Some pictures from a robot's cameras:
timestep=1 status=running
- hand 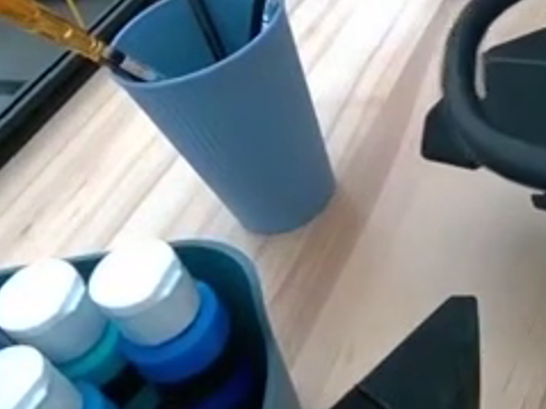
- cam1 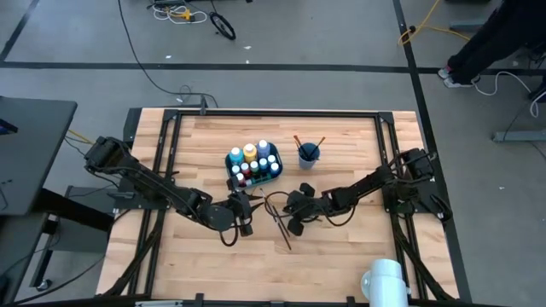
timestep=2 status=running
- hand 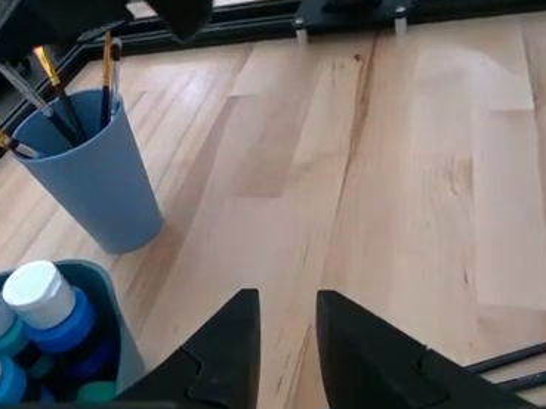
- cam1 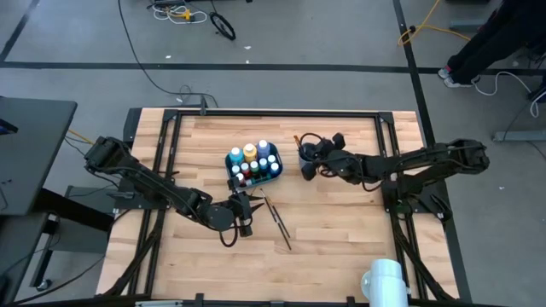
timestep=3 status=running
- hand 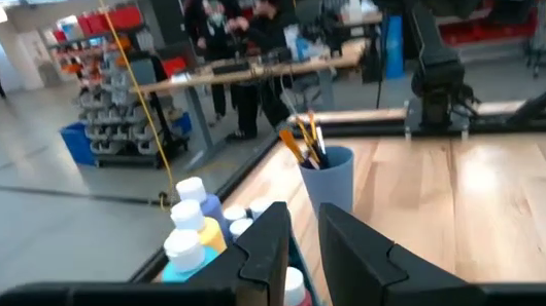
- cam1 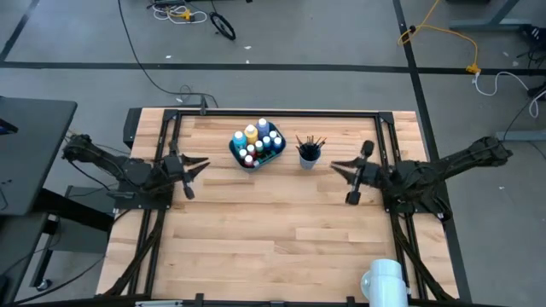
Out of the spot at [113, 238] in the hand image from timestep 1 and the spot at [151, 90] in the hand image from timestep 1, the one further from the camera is the spot at [113, 238] in the hand image from timestep 1.
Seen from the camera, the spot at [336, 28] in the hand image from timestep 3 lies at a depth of 213 cm.
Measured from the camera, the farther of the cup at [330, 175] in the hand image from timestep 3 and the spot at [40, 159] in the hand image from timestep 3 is the spot at [40, 159] in the hand image from timestep 3.
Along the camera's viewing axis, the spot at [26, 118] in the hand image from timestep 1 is 56 cm out.
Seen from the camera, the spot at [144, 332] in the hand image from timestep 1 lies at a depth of 24 cm.
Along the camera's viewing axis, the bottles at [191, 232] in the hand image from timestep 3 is 28 cm out.
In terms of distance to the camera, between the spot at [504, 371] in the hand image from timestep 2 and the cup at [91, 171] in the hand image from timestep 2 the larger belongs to the cup at [91, 171] in the hand image from timestep 2.
